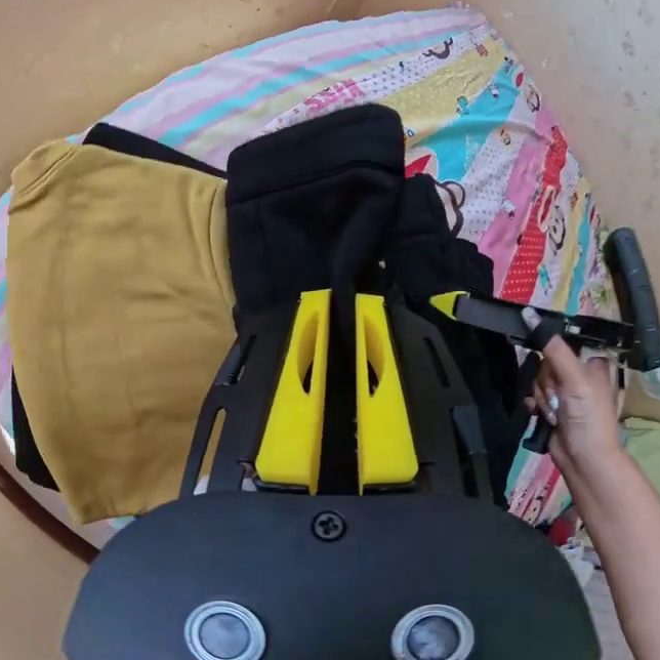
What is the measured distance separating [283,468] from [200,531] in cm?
2.5

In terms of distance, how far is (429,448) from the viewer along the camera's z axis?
0.07 m

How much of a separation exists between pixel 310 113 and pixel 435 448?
399mm

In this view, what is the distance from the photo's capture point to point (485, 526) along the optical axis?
47 mm

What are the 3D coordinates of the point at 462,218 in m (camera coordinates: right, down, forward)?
(0.223, -0.184, 0.429)

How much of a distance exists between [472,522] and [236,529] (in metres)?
0.05

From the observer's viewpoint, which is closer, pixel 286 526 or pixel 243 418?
pixel 286 526

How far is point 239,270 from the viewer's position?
0.19 metres

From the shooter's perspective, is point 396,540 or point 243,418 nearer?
point 396,540

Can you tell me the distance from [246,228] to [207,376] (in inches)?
4.44

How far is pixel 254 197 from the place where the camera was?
0.18 meters

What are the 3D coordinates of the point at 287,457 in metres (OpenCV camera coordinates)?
(-0.011, 0.032, 0.068)

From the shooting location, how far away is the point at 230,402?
7.9 centimetres

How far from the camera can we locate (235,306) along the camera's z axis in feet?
0.66

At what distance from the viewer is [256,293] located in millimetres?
190

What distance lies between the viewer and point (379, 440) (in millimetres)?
71

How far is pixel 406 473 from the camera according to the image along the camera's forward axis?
6.4 cm

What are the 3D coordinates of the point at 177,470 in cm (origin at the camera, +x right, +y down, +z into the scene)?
(-13.0, 12.2, 21.2)
